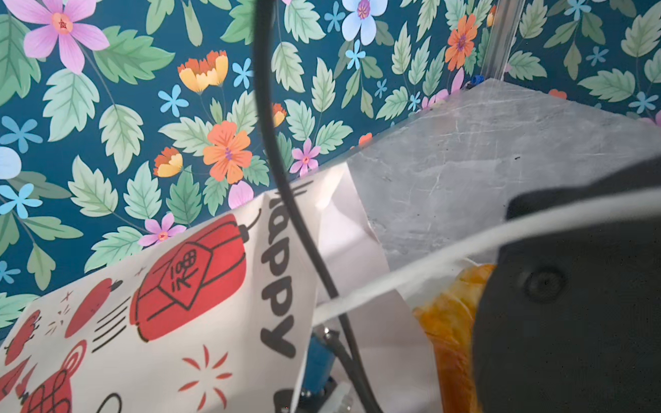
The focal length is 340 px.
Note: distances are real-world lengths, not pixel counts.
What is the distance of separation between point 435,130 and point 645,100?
338 millimetres

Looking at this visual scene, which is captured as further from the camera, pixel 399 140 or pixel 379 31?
pixel 399 140

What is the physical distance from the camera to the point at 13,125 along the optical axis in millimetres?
296

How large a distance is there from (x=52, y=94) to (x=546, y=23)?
78.3 centimetres

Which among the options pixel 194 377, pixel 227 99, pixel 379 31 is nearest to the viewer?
pixel 194 377

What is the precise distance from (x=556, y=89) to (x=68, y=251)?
0.853m

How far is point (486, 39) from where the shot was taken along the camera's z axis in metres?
0.736

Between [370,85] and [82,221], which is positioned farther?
[370,85]

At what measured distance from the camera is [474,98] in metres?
0.684

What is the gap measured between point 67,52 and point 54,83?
0.030 meters

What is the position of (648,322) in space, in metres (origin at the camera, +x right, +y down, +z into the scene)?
(0.044, 0.016, 0.052)

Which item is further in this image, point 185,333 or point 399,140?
point 399,140

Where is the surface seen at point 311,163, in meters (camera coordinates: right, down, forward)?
(-0.035, -0.063, 0.566)

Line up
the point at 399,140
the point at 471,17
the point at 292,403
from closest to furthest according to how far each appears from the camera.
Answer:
the point at 292,403 < the point at 399,140 < the point at 471,17

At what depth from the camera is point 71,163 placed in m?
0.339

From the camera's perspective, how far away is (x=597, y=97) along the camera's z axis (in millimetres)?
676

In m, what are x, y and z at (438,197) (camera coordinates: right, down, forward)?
(0.143, -0.008, 0.483)

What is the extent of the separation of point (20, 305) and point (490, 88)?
819 millimetres

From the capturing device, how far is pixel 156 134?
0.386 metres

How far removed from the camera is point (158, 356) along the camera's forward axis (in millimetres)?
122

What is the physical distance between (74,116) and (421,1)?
1.698ft

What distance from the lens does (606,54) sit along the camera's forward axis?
2.119 ft

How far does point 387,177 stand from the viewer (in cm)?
52.1
